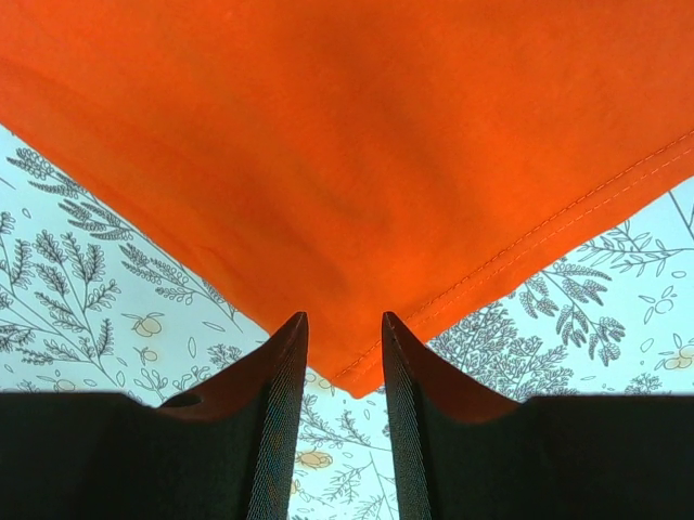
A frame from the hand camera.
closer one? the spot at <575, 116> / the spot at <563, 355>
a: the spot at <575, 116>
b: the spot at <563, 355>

a

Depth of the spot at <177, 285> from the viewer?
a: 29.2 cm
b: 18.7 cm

b

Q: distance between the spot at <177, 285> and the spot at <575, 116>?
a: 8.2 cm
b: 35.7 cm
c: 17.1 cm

c

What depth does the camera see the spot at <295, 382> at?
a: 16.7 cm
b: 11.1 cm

b

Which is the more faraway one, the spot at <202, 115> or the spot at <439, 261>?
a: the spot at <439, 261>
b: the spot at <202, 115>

a

